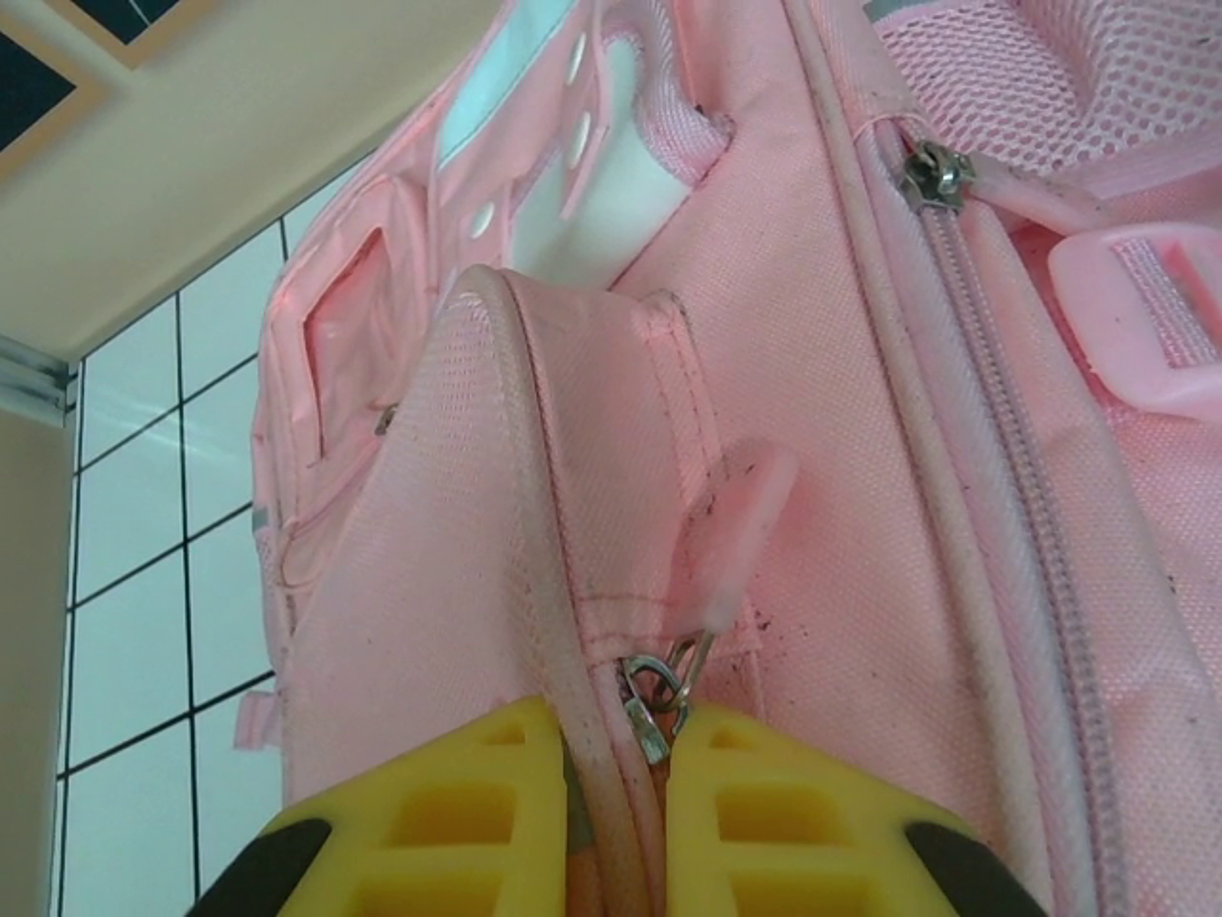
Depth of the zip slider at (936, 180) from the viewer? (Unit: mm) Roughly is fine. Say it as you would aloud.
One hundred fifteen millimetres
How much is the width of the zip slider at (936, 180)? (Unit: mm) Roughly is fine. Say it as you would aloud.
Ten millimetres
